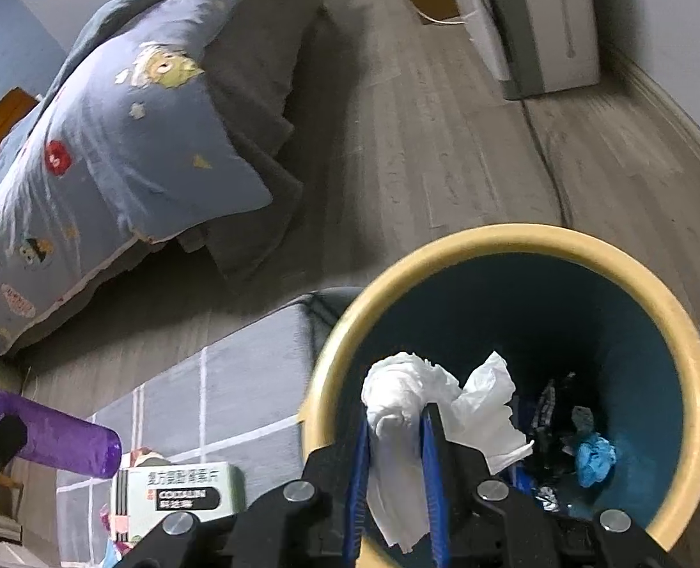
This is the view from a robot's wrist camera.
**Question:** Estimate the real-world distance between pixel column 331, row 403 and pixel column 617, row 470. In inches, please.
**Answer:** 10.7 inches or so.

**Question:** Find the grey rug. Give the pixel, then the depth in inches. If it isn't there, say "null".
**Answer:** column 223, row 398, 13.6 inches

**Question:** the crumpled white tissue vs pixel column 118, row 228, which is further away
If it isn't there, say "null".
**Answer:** I'd go with pixel column 118, row 228.

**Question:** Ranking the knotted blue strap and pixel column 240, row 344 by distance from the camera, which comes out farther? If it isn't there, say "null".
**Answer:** null

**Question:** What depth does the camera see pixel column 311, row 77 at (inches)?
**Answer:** It's roughly 49.1 inches from the lens.

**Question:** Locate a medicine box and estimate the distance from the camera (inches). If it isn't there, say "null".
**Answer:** column 176, row 487, 10.8 inches

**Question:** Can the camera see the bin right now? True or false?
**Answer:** true

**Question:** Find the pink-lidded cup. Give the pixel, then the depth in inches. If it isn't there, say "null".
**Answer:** null

